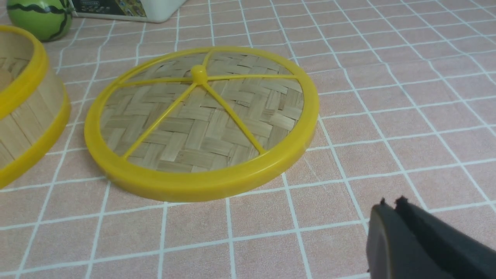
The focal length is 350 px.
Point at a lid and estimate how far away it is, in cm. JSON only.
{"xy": [201, 124], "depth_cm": 31.4}
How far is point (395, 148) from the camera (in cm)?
31.1
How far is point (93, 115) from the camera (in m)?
0.341
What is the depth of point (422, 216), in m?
0.107
